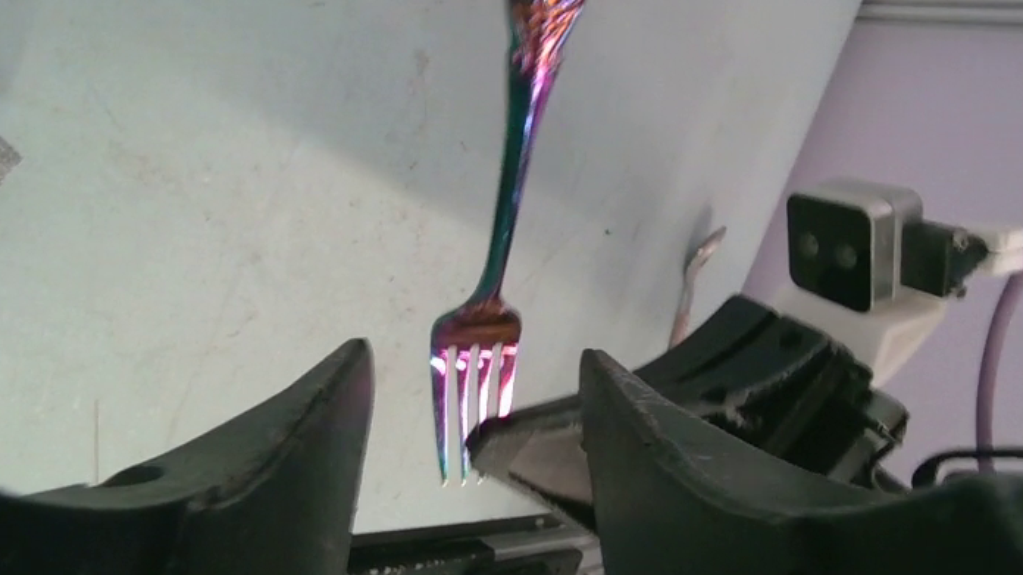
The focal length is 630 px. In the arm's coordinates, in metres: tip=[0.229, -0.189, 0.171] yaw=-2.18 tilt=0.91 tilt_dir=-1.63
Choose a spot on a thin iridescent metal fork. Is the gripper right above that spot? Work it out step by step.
Thin iridescent metal fork: at (475, 336)
Spot straight below the gripper: (172, 213)
Offset right in the picture ~ 0.023 m
Offset up in the picture ~ -0.011 m
Picture right, in the arm's axes = (cos(yaw), sin(yaw)) = (cos(-2.18), sin(-2.18)) = (-0.572, -0.820)
Picture up, in the arm's axes = (-sin(yaw), cos(yaw)) = (0.820, -0.572)
Move = offset right * picture right + offset up * picture up = 0.023 * (-0.572, -0.820) + (-0.011) * (0.820, -0.572) = (-0.022, -0.013) m
Target = tip + move = (0.229, -0.189) + (-0.022, -0.013) = (0.207, -0.202) m
Length of the move = sqrt((-0.022)**2 + (-0.013)**2) = 0.026 m
Lined up (within 0.02 m)? 0.026 >= 0.02, so no
